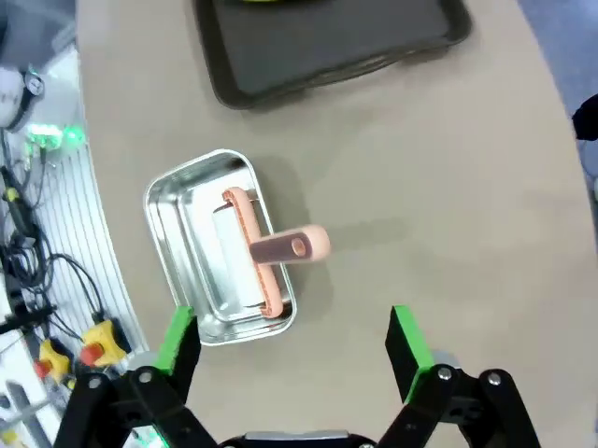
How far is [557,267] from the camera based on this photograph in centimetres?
30.1

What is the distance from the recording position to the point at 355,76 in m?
0.299

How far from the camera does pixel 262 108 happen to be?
352mm

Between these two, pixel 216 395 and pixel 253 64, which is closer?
pixel 253 64

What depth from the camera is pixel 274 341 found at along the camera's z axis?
1.232ft

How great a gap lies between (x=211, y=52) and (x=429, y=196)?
0.929 ft

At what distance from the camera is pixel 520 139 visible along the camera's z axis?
0.982 ft

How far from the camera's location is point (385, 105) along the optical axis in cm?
32.6

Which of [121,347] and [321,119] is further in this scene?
[121,347]

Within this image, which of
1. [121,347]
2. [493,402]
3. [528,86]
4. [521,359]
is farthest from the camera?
[121,347]

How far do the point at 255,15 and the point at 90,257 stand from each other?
0.548 meters

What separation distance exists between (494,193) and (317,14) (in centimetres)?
27.3

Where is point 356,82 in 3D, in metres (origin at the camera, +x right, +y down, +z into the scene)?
(0.059, -0.154, 0.330)

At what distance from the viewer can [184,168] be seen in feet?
1.055

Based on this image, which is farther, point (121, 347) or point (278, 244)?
point (121, 347)

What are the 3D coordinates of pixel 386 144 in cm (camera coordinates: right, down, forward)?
(8.8, -8.7, 33.1)

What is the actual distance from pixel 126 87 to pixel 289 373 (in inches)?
16.54

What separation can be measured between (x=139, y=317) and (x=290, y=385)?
21.8 centimetres

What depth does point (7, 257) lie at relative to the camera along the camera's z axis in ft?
2.072

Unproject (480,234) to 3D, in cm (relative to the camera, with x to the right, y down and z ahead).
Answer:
(18.7, 0.5, 31.9)

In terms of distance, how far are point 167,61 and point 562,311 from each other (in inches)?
22.26

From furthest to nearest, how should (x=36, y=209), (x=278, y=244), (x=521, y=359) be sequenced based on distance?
(x=36, y=209) → (x=521, y=359) → (x=278, y=244)

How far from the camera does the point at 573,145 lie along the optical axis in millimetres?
284
